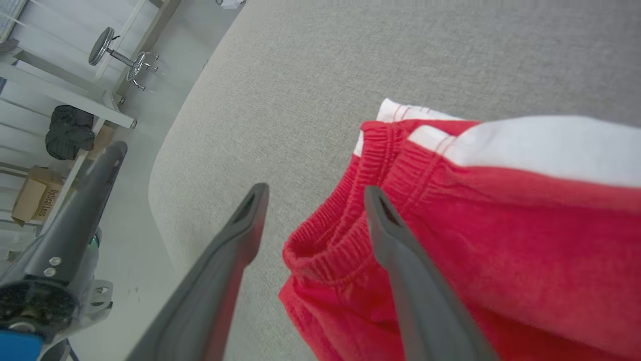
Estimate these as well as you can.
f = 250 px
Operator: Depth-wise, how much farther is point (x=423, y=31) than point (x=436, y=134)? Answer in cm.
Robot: about 8.3 cm
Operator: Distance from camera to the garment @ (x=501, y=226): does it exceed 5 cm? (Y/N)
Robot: Y
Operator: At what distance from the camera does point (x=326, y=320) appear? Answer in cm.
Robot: about 12.5 cm
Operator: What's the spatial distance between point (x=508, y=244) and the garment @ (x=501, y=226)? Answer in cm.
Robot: about 0.8 cm
